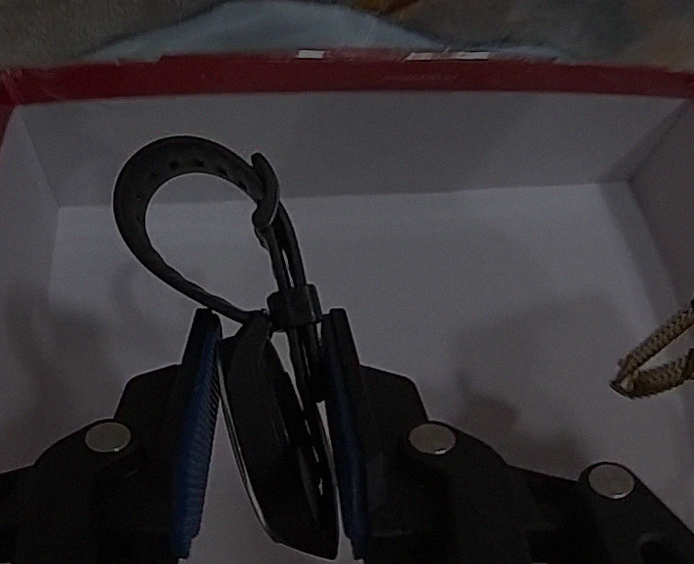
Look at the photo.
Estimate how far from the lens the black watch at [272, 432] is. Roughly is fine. About 107 mm.
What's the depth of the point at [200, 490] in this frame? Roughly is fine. About 86 mm.
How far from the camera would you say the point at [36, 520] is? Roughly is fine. About 63 mm.
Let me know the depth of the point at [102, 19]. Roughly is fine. About 230 mm.
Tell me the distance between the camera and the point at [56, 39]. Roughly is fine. About 231 mm.
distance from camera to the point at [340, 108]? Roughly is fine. About 228 mm.
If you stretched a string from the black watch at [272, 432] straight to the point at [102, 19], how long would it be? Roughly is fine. About 212 mm.
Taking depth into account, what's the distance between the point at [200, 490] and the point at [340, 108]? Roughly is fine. About 175 mm.
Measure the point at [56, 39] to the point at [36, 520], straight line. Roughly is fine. About 239 mm.
